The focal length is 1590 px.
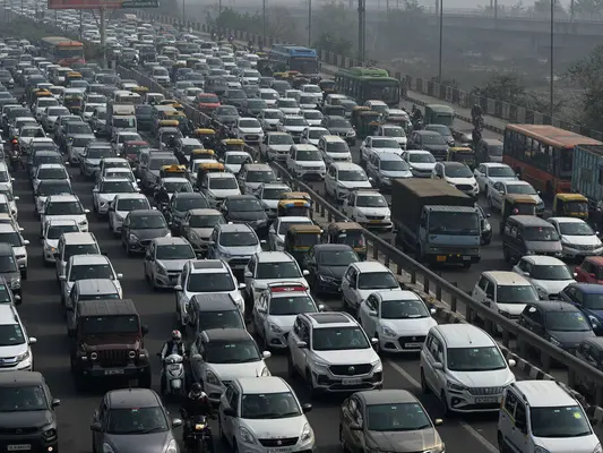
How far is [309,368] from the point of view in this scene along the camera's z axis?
2950 centimetres

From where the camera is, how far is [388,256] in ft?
142

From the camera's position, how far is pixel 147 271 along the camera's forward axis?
41.7 metres

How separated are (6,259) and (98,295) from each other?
566 centimetres

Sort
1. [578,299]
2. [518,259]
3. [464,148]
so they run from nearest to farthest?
[578,299]
[518,259]
[464,148]

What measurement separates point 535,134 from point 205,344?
111 feet

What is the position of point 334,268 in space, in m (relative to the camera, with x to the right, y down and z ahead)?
(0.82, 1.07, 39.84)

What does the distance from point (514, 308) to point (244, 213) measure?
47.2ft

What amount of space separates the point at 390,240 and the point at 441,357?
68.6ft

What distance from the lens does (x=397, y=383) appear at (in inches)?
1227

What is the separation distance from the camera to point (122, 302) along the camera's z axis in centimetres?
3161

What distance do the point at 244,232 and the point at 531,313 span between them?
10929 mm

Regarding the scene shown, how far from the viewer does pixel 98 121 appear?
77.6 m

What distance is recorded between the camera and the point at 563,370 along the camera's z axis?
3259cm

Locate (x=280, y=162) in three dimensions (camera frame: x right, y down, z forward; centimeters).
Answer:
(-90, -269, 6669)

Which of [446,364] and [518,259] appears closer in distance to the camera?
[446,364]

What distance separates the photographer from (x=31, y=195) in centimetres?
5842

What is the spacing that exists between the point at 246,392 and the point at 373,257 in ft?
66.0

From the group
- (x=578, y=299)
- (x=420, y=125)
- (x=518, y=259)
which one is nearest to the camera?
(x=578, y=299)

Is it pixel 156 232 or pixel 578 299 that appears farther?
pixel 156 232

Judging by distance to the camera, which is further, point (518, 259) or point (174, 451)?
point (518, 259)

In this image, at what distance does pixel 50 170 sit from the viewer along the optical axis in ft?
181

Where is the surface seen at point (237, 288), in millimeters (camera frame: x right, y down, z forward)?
(-1477, 1412, 36314)
